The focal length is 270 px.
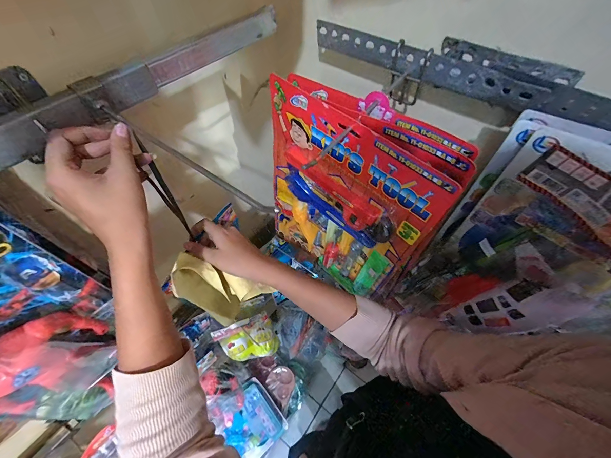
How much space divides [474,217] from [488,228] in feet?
0.073

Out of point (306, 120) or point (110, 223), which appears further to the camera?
point (306, 120)

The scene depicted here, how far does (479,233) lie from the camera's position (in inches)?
13.48

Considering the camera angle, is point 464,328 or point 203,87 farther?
point 203,87

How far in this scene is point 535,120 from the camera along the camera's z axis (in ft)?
0.866

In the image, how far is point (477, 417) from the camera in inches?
8.62

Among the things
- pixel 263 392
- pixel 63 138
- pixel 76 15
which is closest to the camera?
pixel 63 138

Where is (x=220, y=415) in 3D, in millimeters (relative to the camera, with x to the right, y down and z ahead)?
(-303, 668, 951)

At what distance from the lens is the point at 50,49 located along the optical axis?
27.7 centimetres

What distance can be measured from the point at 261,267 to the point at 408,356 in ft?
0.745

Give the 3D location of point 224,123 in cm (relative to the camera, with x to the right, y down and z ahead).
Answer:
(-15.0, -19.7, 49.3)

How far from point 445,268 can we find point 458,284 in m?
0.028

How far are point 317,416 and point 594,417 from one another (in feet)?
4.046

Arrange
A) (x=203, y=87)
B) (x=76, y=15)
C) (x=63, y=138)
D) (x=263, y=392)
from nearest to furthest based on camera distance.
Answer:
(x=63, y=138) < (x=76, y=15) < (x=203, y=87) < (x=263, y=392)

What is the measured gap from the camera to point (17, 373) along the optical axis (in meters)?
0.219

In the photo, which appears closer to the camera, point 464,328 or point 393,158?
point 393,158

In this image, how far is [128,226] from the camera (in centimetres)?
25.0

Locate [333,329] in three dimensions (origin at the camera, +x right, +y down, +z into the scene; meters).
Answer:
(0.042, 0.149, 0.393)

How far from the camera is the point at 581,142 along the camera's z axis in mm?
247

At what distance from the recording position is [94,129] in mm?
253

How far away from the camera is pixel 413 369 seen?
323 mm

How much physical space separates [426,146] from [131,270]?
307 mm
